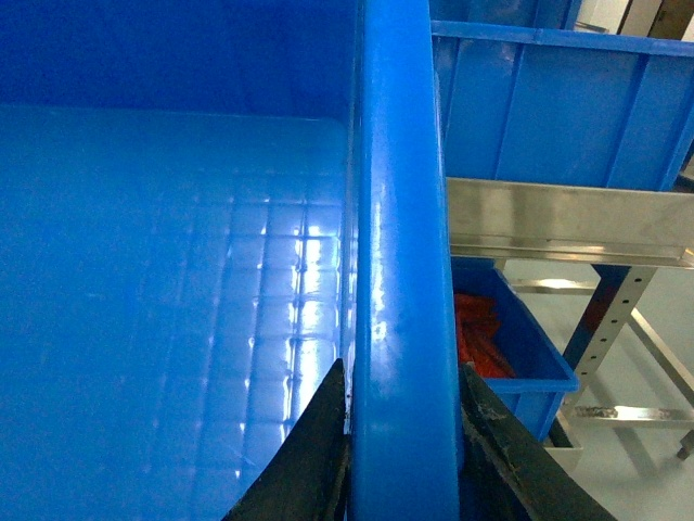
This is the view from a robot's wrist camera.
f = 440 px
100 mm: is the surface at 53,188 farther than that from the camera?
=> Yes.
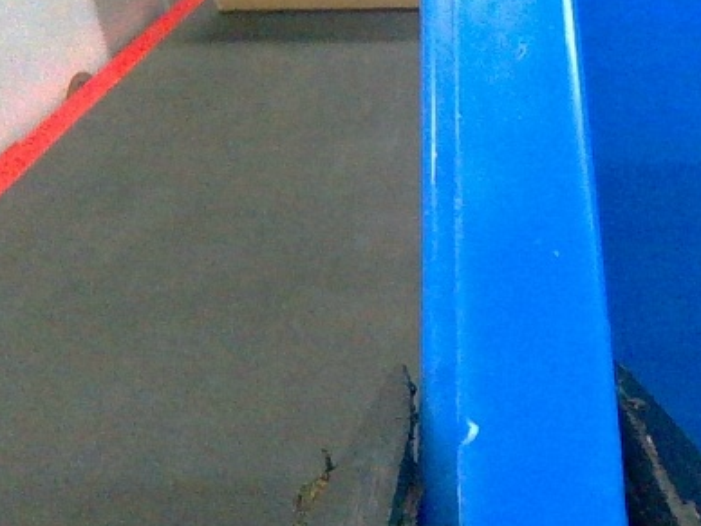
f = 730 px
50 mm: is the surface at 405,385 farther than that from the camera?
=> Yes.
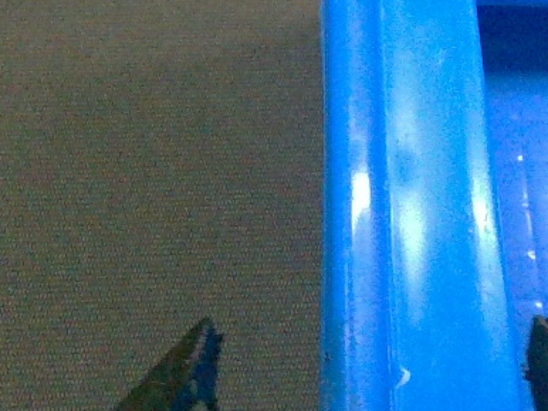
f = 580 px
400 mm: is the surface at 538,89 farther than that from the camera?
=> No.
